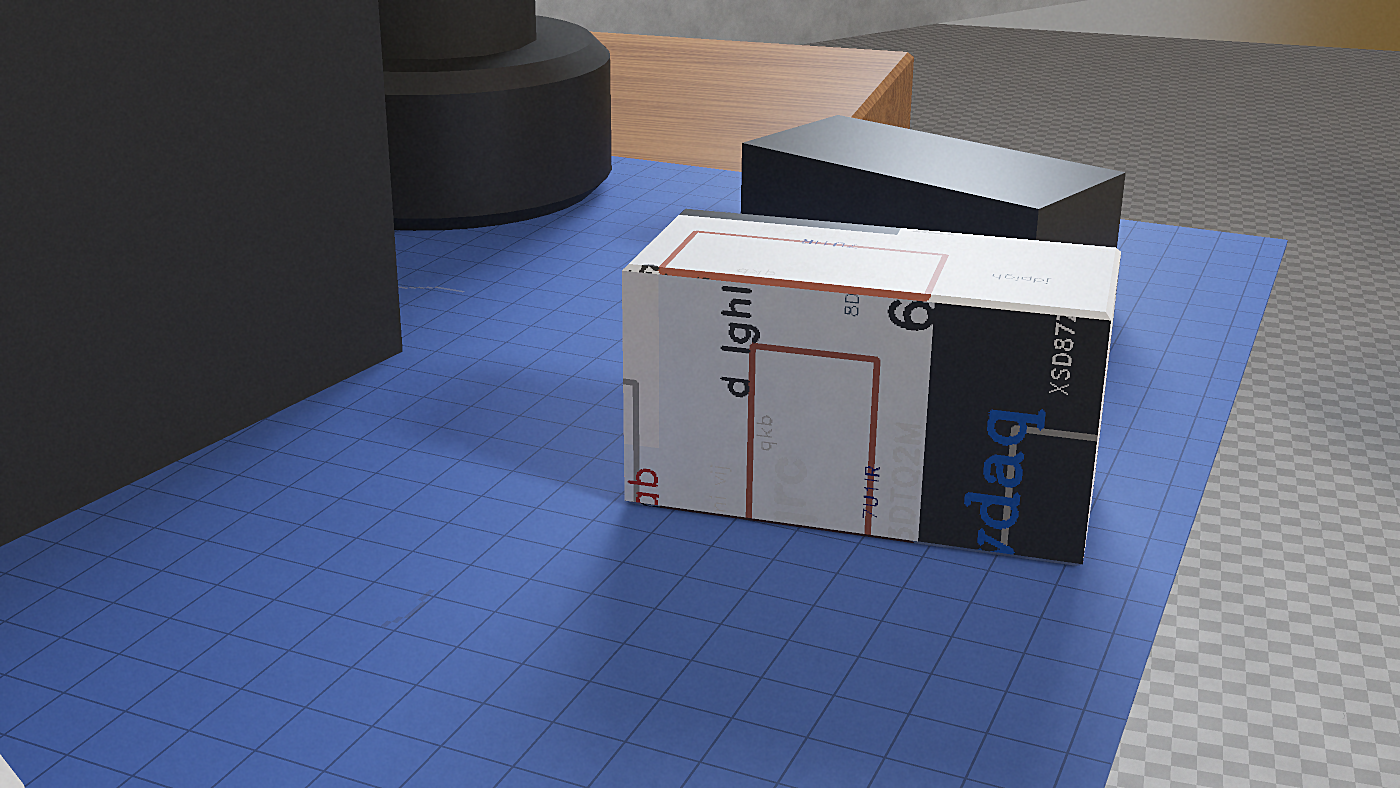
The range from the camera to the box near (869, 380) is 217 mm.
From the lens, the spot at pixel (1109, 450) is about 254 mm away.
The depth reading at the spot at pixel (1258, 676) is 1547 mm.
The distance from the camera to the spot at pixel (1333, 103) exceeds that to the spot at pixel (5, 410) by 3547 mm.
